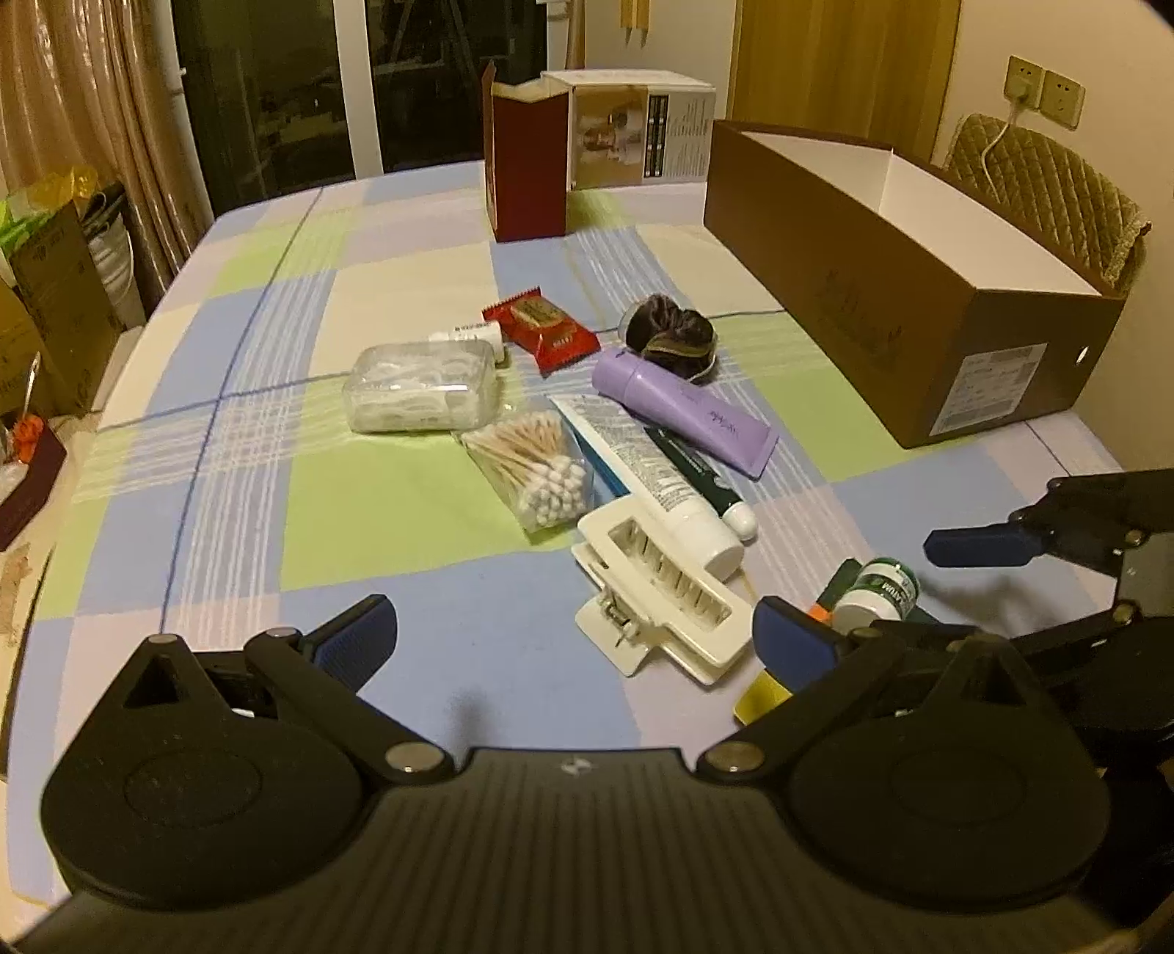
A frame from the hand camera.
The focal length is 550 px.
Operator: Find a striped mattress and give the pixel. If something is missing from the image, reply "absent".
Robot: absent
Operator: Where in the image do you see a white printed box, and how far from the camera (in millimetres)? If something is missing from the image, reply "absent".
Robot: (635,136), 549 mm
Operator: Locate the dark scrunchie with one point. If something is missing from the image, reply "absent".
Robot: (671,335)
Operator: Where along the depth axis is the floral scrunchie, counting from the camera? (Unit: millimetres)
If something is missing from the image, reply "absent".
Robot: absent
